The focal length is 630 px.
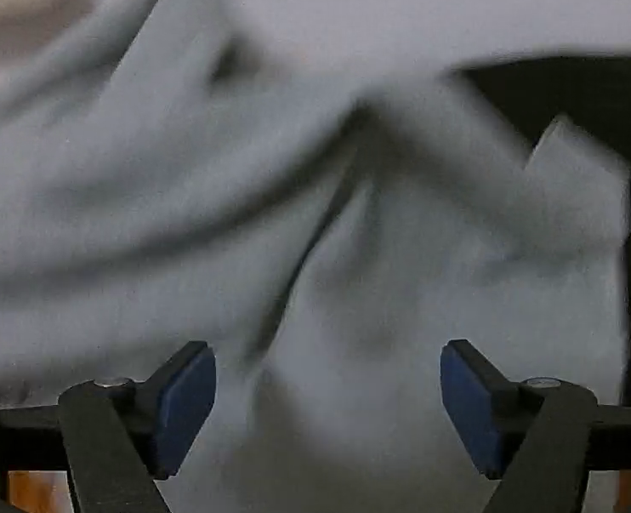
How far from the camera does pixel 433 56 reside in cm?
43.9

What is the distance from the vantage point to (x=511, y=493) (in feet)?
0.22

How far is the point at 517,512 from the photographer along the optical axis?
63 millimetres

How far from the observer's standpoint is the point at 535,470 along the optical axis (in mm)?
70

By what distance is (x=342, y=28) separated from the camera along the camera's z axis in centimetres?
40.7
